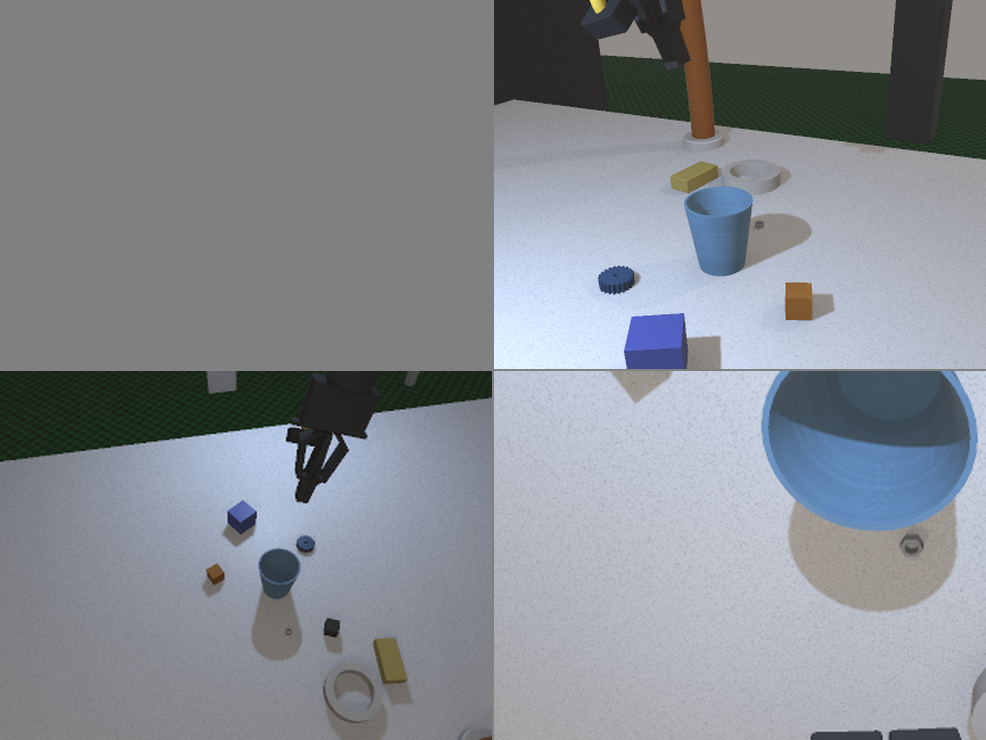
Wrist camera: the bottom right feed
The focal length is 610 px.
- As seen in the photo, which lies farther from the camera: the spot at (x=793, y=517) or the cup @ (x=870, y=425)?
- The spot at (x=793, y=517).
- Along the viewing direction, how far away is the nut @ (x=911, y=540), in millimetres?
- 356 millimetres.
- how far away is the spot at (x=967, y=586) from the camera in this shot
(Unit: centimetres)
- 36.9 centimetres.
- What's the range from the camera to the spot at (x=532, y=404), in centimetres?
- 39.0 centimetres.
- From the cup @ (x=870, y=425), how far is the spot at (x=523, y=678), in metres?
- 0.443 metres.
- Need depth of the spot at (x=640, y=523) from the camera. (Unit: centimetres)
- 42.1 centimetres.
